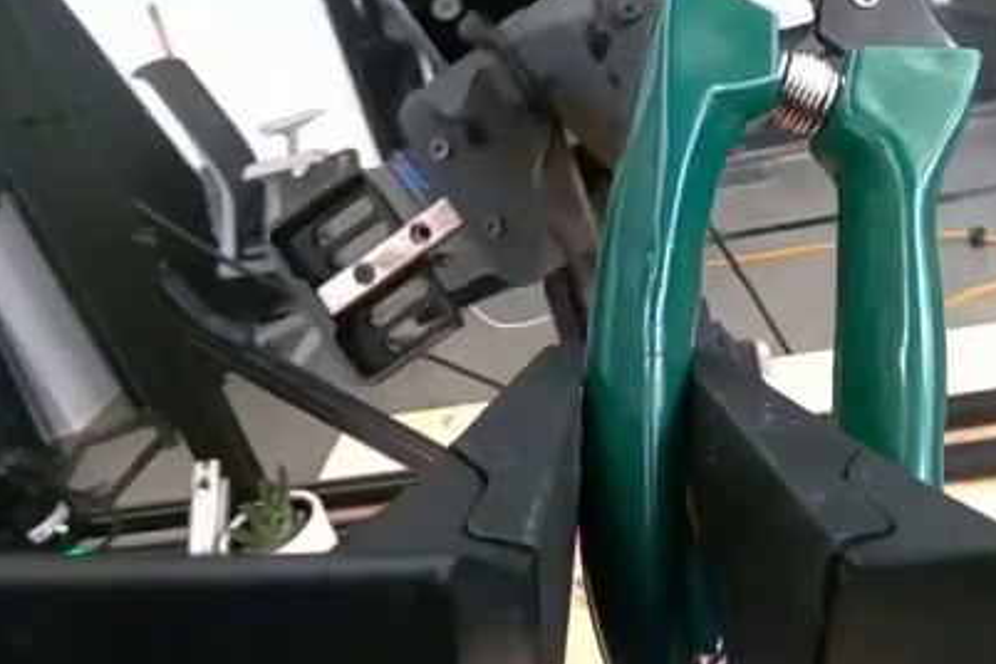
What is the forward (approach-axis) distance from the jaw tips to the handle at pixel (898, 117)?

0.021 metres.

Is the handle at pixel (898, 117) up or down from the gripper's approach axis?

Up.

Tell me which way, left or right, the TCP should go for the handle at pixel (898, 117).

Right.

